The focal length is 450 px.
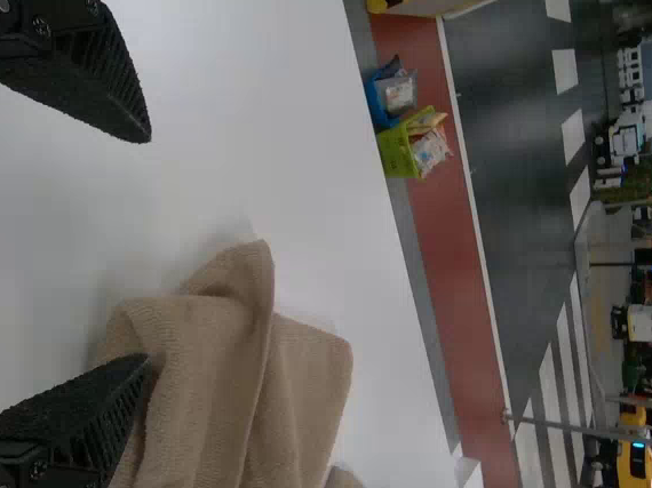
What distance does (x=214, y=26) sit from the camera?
1.078 feet

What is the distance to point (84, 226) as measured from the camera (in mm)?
247

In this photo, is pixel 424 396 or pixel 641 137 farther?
pixel 641 137

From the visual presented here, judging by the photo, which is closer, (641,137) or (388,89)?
(388,89)

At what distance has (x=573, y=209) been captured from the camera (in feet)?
20.216

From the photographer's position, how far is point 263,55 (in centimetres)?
36.7

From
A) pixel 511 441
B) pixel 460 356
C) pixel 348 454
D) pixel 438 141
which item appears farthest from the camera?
pixel 511 441

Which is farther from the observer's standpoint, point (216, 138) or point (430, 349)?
point (430, 349)

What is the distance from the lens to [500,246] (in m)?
3.469

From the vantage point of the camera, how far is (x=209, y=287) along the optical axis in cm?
29.7

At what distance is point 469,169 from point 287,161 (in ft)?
9.414

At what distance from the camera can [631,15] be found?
10.206 m

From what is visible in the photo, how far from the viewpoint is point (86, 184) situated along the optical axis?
0.821 ft

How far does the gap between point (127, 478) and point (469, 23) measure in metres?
3.639

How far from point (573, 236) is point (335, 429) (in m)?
6.593

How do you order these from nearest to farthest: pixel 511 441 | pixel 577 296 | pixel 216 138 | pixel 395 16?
pixel 216 138, pixel 395 16, pixel 511 441, pixel 577 296

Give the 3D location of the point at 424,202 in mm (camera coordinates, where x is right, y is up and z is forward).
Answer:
(537, 224, 2447)

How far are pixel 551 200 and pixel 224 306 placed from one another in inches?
215.86

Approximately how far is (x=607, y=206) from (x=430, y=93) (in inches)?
260.93

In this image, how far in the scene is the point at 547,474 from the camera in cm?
423.6

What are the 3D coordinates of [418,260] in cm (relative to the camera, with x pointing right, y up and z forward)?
(47.8, -8.4, 234.2)

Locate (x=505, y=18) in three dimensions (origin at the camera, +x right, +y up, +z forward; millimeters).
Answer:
(1600, 2017, 3999)

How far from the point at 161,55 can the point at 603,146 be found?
974.3 cm
